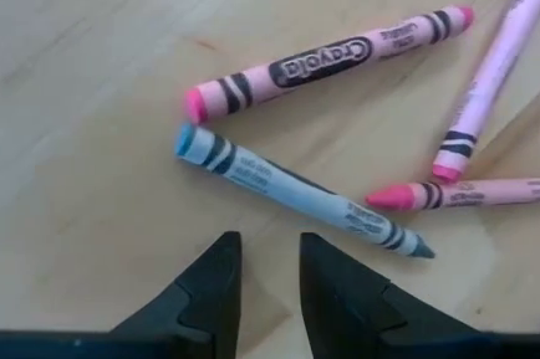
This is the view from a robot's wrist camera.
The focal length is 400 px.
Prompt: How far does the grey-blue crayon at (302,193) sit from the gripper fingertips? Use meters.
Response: 0.018 m

